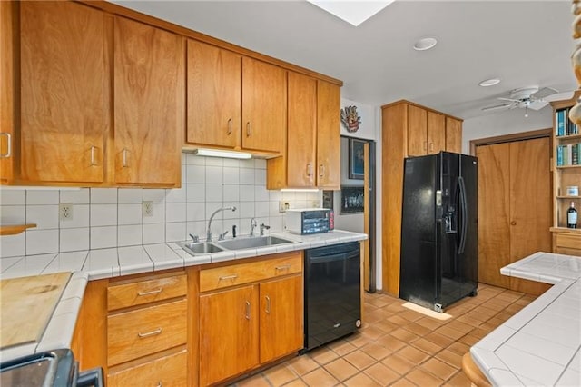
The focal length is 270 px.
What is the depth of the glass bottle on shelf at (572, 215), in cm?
303.5
